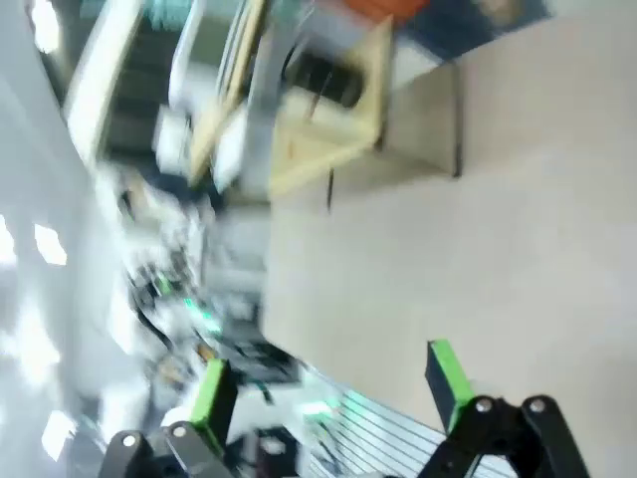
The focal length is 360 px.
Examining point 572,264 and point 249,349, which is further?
point 249,349

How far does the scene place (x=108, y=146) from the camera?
4.360m

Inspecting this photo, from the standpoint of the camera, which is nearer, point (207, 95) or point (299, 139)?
point (207, 95)

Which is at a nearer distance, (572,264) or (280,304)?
(572,264)

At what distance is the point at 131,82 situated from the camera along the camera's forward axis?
4.269 meters

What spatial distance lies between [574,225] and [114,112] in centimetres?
541.9

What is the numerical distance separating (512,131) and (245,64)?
0.351 m

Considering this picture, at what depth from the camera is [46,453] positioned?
2.370 m

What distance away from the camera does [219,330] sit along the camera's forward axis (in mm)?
2253

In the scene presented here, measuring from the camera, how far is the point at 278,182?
0.723 metres

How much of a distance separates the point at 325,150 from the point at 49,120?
3559 millimetres

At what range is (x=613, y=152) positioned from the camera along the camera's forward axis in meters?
0.286

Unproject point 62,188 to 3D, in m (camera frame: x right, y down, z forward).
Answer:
(-3.065, -0.687, 3.457)

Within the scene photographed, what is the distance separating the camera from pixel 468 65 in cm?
49.3

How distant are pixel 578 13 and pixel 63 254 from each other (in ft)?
16.522

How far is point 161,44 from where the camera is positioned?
14.163 feet

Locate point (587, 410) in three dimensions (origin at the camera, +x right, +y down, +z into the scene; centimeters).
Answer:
(28.9, 17.7, 27.5)
